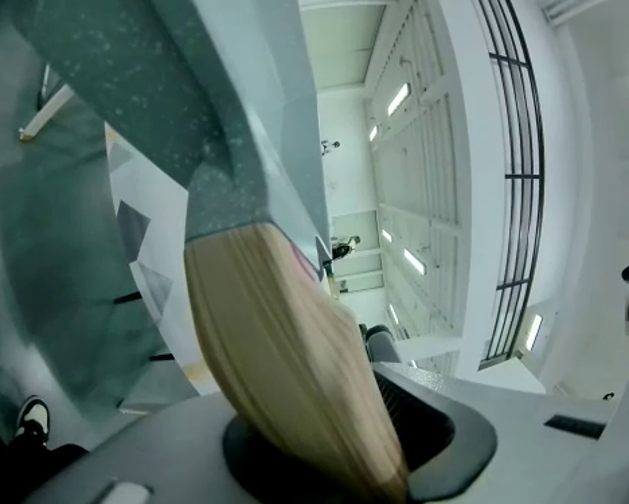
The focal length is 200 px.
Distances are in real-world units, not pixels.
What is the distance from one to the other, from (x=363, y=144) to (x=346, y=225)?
103.02 inches

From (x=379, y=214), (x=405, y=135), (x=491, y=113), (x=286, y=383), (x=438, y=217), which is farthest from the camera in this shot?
(x=379, y=214)

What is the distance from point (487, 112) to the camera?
139.8 centimetres

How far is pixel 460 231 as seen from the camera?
2280mm

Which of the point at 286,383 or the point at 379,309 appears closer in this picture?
the point at 286,383

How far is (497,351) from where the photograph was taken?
7.883 ft

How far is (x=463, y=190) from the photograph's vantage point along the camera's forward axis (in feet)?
6.046

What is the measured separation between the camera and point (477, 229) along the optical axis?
1765 millimetres

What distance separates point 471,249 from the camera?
6.072 feet

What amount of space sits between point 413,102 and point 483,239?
2.793 meters

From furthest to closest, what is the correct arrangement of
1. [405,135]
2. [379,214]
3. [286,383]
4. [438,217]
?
1. [379,214]
2. [405,135]
3. [438,217]
4. [286,383]

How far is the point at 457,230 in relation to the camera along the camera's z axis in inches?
93.22

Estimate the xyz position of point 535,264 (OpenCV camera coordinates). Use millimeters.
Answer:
(3107, 114, 1840)

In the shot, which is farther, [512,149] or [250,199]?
[512,149]

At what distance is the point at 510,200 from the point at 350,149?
199.52 inches

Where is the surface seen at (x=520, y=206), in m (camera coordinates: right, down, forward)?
(2.577, -0.662, 1.754)

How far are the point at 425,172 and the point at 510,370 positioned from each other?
389.9cm

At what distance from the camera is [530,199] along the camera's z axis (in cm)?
169.3

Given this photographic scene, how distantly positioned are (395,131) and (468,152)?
3086 millimetres

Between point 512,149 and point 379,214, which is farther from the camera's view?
point 379,214

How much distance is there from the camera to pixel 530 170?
1.585 metres

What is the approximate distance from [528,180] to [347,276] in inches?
228.17

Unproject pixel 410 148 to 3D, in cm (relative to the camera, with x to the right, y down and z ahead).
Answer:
(189.1, -220.0, 366.6)
